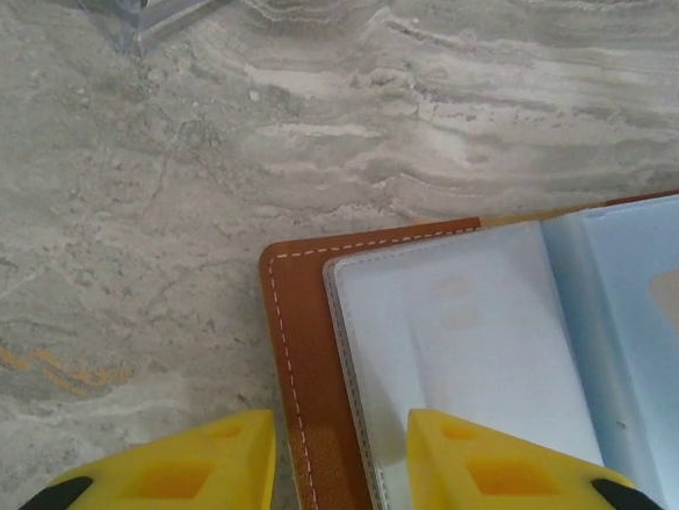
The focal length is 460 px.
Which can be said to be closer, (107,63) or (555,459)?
(555,459)

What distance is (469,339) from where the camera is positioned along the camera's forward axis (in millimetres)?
101

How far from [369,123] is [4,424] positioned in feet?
0.360

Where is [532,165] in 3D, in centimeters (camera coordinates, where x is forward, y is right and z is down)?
(13.2, 5.6, -2.6)

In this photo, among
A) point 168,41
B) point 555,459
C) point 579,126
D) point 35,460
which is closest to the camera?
point 555,459

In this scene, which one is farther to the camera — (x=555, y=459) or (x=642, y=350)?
(x=642, y=350)

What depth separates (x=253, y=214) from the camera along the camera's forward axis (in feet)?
0.368

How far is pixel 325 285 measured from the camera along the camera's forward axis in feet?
0.330

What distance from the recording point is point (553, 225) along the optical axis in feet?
0.378

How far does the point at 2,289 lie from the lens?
0.097 meters

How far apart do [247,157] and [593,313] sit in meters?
0.094

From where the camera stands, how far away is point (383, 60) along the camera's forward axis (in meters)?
0.127

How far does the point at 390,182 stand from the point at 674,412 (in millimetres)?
90

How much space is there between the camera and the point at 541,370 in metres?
0.103

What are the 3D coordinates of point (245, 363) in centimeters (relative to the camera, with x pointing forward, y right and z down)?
(10.6, -2.2, 2.5)

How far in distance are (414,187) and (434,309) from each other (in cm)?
3.7

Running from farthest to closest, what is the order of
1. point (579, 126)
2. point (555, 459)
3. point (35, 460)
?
point (579, 126)
point (35, 460)
point (555, 459)

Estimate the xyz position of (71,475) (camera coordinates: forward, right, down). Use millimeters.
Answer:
(63, -38, 32)

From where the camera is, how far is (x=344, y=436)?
0.096m

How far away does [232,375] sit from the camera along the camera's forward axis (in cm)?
10.4

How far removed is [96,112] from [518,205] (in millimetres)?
112

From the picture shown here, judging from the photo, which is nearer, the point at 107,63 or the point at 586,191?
the point at 107,63
